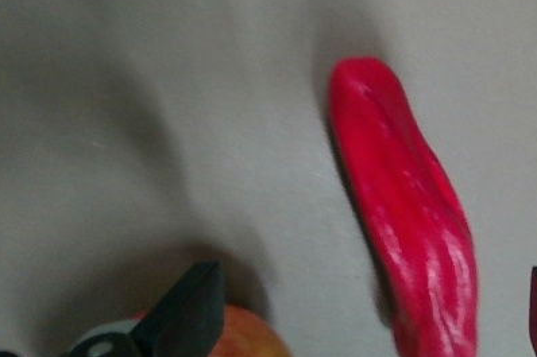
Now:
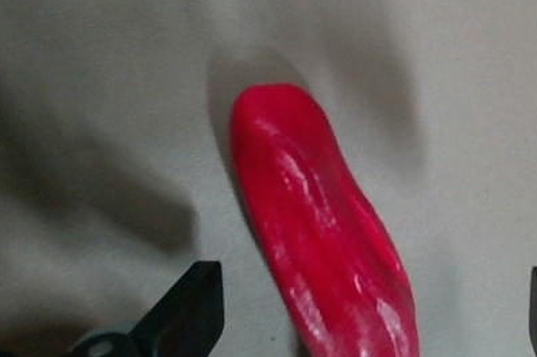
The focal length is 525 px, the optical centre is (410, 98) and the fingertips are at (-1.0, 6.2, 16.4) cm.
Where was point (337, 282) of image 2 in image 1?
[411, 212]
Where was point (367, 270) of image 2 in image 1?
[435, 204]
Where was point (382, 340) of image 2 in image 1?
[447, 264]
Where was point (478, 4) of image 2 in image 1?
out of view
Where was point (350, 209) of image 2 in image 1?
[421, 157]
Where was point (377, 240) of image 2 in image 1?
[442, 184]
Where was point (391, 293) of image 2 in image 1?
[454, 225]
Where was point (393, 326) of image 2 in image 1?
[455, 253]
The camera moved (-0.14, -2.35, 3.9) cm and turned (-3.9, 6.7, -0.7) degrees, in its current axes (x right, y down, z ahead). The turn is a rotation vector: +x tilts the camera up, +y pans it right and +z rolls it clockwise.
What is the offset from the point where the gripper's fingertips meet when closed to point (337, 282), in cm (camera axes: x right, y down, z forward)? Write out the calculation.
In image 1: (411, 212)
Lens distortion: small
Without the rotation = (411, 212) rotated by (3.9, -6.7, 0.7) degrees = (349, 175)
Shift in y = 175 − 282 = -107 px
Pixels from centre = 175 − 98 = 77 px
Depth = (focal length × move down − pixels from centre × move ahead) ÷ shift = (525 × (-2.35) − 77 × 3.9) ÷ (-107) = (-1233.75 − 300.3) ÷ (-107) = -1534.05 ÷ (-107) = 14.3 cm
Right of the camera = (x − centre x) × depth ÷ focal length = (337 − 410) × 14.3 ÷ 525 = -2.0 cm
Down from the camera = (y − centre y) × depth ÷ focal length = (282 − 98) × 14.3 ÷ 525 = 5.0 cm
Offset = (right, down, depth) − fingertips = (-2.0, 5.0, 14.3) − (-1.0, 6.2, 16.4) = (-1.0, -1.2, -2.1) cm
Would the fingertips close on that exact spot? maybe
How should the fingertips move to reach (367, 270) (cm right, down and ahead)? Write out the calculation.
In image 1: (435, 204)
Lens distortion: small
Without the rotation = (435, 204) rotated by (3.9, -6.7, 0.7) degrees = (373, 167)
Shift in y = 167 − 270 = -103 px
Pixels from centre = 167 − 98 = 69 px
Depth = (focal length × move down − pixels from centre × move ahead) ÷ shift = (525 × (-2.35) − 69 × 3.9) ÷ (-103) = (-1233.75 − 269.1) ÷ (-103) = -1502.85 ÷ (-103) = 14.6 cm
Right of the camera = (x − centre x) × depth ÷ focal length = (367 − 410) × 14.6 ÷ 525 = -1.2 cm
Down from the camera = (y − centre y) × depth ÷ focal length = (270 − 98) × 14.6 ÷ 525 = 4.8 cm
Offset = (right, down, depth) − fingertips = (-1.2, 4.8, 14.6) − (-1.0, 6.2, 16.4) = (-0.2, -1.4, -1.8) cm
Would the fingertips close on that exact spot? maybe
